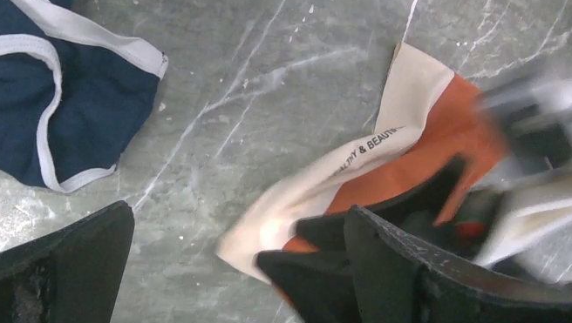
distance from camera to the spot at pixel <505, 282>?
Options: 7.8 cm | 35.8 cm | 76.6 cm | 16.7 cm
7.8 cm
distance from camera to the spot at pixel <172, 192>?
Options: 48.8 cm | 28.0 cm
28.0 cm
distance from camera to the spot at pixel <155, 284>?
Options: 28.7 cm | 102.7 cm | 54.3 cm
28.7 cm
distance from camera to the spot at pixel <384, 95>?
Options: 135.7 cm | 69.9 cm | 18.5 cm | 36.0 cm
36.0 cm
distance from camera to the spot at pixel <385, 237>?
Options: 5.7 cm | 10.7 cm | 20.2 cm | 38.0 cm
10.7 cm
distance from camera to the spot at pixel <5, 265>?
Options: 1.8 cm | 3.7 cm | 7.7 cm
7.7 cm
